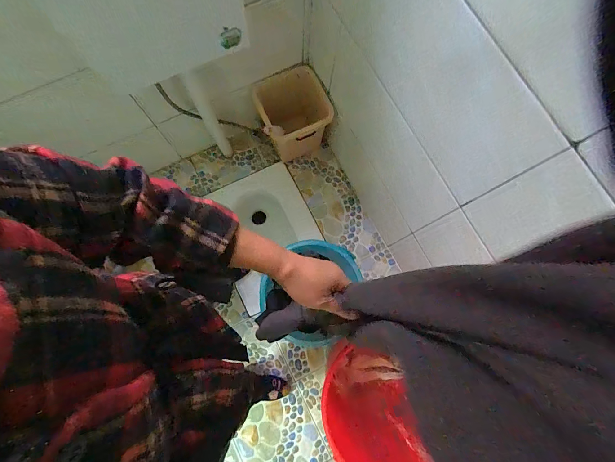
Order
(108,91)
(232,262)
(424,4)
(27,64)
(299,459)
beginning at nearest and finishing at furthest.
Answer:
(232,262), (27,64), (108,91), (424,4), (299,459)

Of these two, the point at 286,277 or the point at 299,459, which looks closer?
the point at 286,277

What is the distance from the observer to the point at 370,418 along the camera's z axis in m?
1.037

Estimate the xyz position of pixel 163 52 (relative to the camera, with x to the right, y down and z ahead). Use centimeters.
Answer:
(-37.7, -46.7, 79.0)

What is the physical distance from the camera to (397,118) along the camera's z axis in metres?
1.234

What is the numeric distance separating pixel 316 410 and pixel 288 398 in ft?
0.389

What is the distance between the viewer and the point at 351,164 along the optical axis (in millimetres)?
1394

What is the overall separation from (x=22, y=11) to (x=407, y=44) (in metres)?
1.058

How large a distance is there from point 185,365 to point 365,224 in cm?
108.1

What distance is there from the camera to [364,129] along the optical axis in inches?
51.11

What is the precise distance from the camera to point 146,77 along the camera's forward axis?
0.832 metres

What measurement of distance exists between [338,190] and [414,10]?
0.686 metres

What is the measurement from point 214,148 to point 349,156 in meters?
0.615

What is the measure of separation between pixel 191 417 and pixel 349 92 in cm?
120.4

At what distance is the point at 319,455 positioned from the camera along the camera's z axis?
45.11 inches

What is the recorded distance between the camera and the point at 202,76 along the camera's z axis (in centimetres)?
105.2

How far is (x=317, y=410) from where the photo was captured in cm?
118.0

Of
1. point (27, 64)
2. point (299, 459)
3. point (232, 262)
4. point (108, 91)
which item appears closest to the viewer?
point (232, 262)

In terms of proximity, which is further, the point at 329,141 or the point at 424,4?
the point at 329,141

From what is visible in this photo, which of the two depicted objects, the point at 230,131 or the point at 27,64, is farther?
the point at 230,131

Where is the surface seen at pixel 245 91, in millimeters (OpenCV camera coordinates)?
(-241, -535, 1163)

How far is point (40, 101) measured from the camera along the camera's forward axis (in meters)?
0.831

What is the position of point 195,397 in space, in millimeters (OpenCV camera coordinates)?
(-135, 200, 356)
